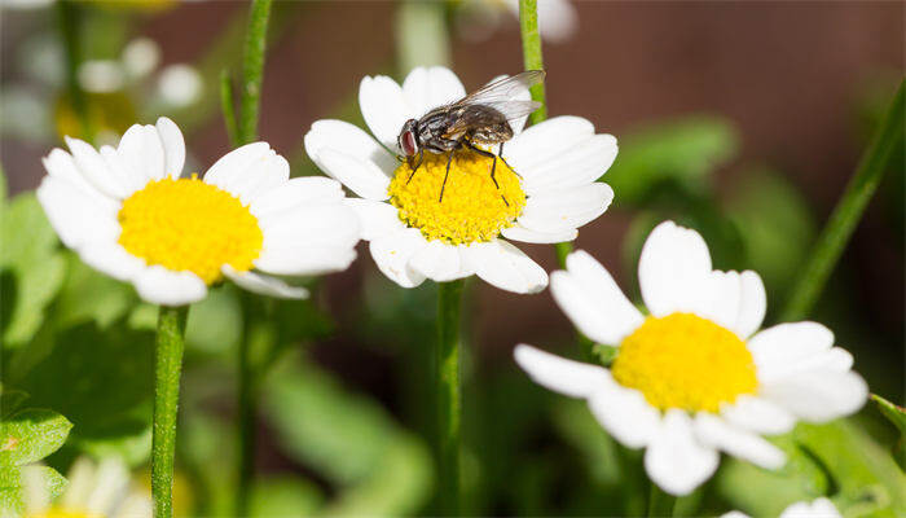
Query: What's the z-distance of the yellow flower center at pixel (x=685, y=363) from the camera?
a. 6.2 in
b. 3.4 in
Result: b
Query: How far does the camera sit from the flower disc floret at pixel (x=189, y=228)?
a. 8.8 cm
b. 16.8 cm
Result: a
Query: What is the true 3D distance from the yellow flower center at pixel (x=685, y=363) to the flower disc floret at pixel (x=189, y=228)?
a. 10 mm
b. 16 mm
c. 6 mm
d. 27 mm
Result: d
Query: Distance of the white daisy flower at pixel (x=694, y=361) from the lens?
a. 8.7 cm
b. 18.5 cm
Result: a
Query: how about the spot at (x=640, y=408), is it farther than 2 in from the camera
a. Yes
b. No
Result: a
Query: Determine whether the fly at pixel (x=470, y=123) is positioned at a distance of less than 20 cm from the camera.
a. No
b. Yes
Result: b
